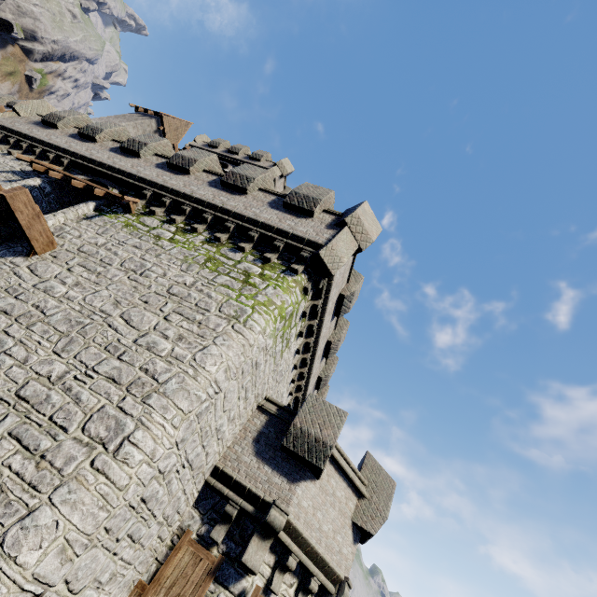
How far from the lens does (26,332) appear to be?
21.6ft

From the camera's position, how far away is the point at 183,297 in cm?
795

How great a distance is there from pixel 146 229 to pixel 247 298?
16.1 feet

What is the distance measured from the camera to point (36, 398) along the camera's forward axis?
5.53 meters

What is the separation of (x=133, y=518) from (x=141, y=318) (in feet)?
13.2

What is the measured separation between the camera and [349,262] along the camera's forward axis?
11828mm

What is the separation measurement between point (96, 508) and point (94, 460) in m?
0.69

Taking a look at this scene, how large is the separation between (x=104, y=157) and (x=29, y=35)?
96829 mm

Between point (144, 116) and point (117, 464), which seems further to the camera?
point (144, 116)

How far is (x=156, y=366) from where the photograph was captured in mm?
6305

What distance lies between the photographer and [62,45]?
77812 millimetres

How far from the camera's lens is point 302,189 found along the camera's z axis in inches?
461

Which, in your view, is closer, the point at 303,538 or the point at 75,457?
the point at 75,457

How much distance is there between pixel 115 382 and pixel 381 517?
8.80 meters

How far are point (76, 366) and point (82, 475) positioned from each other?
2283 mm

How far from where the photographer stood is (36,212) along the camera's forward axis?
8.13 meters

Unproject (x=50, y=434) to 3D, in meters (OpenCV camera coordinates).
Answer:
(-4.23, 2.32, 5.10)

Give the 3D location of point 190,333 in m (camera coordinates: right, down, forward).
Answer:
(-2.55, 0.83, 7.06)

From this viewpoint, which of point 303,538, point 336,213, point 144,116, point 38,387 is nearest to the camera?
point 38,387

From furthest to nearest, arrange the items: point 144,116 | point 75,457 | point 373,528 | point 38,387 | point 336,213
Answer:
point 144,116
point 336,213
point 373,528
point 38,387
point 75,457

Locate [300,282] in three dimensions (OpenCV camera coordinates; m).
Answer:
(0.07, -0.51, 9.24)

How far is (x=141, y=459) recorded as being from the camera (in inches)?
204

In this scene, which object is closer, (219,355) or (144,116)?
(219,355)
